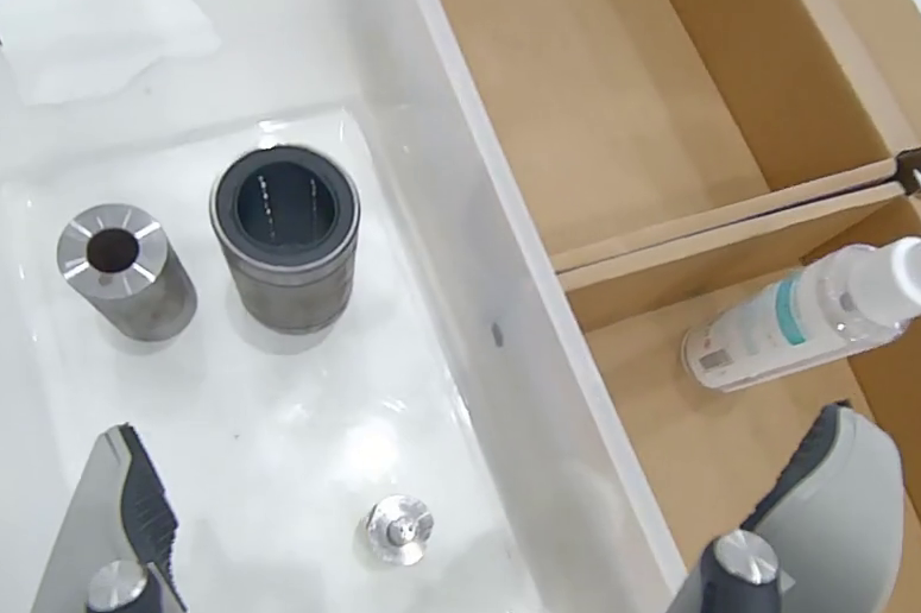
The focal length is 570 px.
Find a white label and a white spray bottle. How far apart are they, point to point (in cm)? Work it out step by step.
White label: at (101, 27), depth ~ 20.2 cm
White spray bottle: at (833, 322), depth ~ 20.6 cm
Gap across the image ~ 29.4 cm
Depth gap = 20.6 - 20.2 = 0.4 cm
Total distance = sqrt(gap across the image**2 + depth gap**2) = sqrt(29.4**2 + 0.4**2) = 29.4 cm
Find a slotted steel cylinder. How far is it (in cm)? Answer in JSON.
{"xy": [125, 272], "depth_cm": 20.2}
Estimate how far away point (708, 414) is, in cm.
29.0
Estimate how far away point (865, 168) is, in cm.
26.1
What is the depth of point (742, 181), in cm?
32.7
